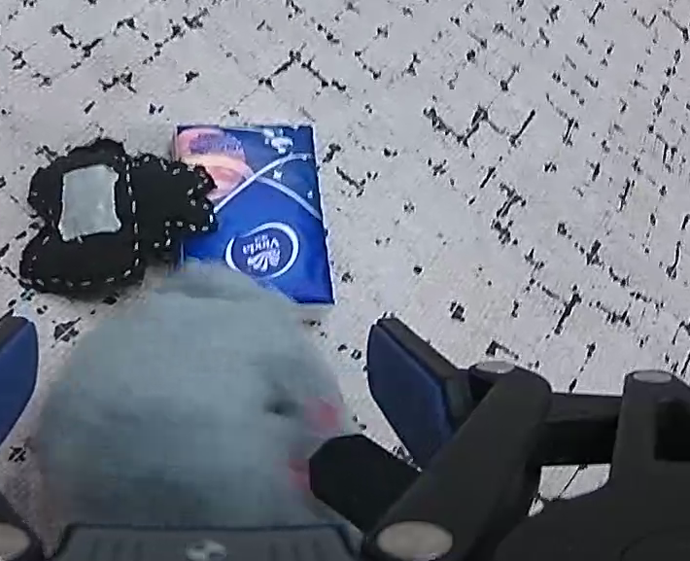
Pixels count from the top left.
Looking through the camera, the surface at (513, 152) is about 317 millimetres away.
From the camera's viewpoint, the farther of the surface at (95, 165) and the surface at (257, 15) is the surface at (257, 15).
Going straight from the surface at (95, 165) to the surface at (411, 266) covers 124 millimetres.
